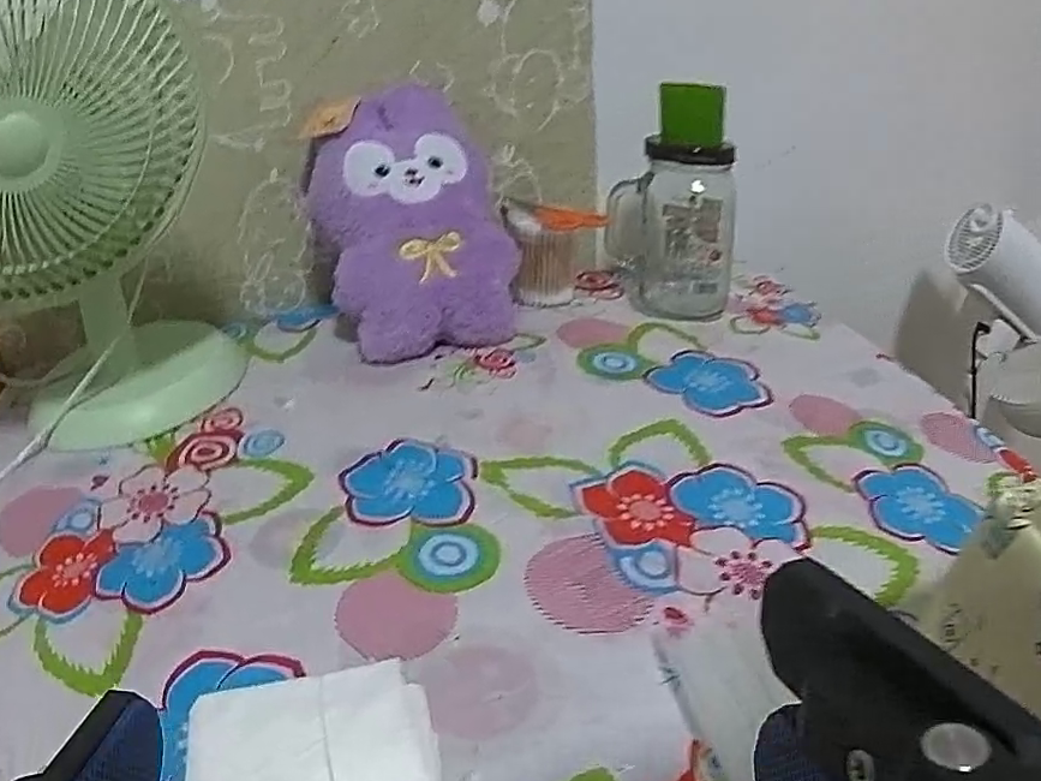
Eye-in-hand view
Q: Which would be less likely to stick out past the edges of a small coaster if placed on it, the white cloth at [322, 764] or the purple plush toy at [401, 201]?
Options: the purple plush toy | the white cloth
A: the white cloth
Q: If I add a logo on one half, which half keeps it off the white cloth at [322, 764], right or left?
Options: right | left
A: right
